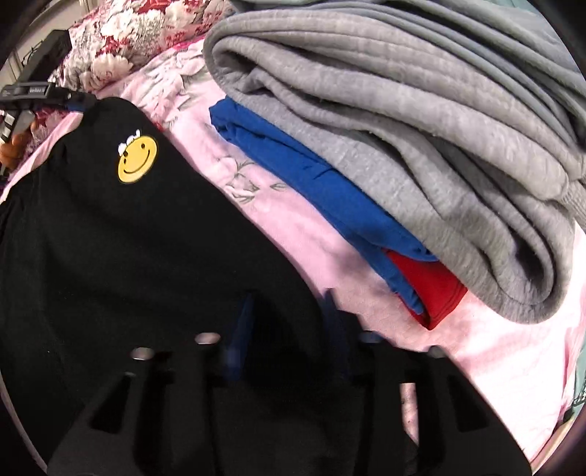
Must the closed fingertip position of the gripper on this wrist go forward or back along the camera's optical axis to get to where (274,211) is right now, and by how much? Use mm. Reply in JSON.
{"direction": "forward", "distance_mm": 26}

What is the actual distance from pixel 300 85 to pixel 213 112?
92 millimetres

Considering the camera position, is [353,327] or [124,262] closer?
[353,327]

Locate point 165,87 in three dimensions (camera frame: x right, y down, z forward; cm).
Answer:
(-16.7, -20.2, 21.6)

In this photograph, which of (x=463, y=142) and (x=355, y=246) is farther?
(x=355, y=246)

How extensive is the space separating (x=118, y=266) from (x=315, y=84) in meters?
0.17

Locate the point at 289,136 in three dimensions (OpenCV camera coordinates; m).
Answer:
(0.000, -0.066, 0.134)

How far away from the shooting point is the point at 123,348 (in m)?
0.11

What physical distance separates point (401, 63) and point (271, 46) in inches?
3.10

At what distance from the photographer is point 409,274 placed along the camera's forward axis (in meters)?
0.12

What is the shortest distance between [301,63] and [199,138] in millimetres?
120

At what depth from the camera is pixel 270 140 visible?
0.15 m

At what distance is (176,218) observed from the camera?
0.15 meters

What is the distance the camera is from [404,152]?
0.312 feet

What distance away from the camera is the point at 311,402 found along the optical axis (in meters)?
0.10

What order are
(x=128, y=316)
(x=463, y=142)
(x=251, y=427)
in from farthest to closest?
(x=128, y=316) > (x=251, y=427) > (x=463, y=142)

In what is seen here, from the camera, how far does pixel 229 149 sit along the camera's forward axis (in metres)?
0.17

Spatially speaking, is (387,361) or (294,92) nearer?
(387,361)

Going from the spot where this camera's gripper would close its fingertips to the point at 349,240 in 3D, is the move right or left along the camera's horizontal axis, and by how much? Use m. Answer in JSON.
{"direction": "right", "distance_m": 0.036}

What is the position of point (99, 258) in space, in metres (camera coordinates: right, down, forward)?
(-0.147, 0.015, 0.127)

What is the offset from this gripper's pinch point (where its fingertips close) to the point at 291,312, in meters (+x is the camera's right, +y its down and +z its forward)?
(-0.001, 0.008, 0.001)

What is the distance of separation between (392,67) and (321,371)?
0.16 metres

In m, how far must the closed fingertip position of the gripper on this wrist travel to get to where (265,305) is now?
0.02

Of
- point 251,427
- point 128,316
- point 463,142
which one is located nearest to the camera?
point 463,142

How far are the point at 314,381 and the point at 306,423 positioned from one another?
2.8 centimetres

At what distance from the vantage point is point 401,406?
0.04m

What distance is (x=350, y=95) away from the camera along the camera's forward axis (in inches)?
3.53
